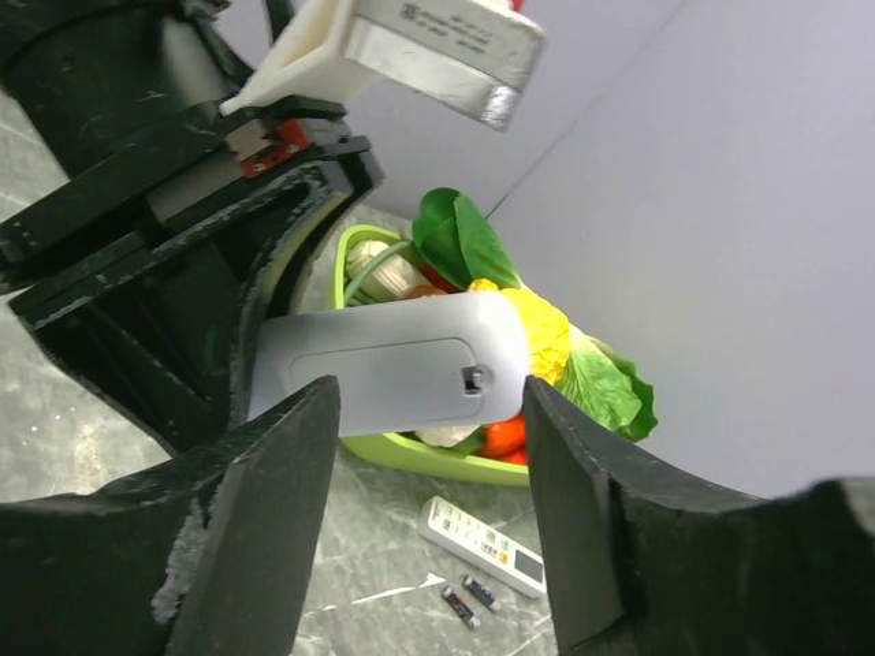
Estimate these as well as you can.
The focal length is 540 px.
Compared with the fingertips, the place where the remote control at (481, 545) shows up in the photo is lower.
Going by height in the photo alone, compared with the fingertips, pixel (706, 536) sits lower.
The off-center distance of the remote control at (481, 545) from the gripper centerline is 3.8 centimeters right.
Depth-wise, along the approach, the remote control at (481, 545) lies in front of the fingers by 8.6 centimeters.
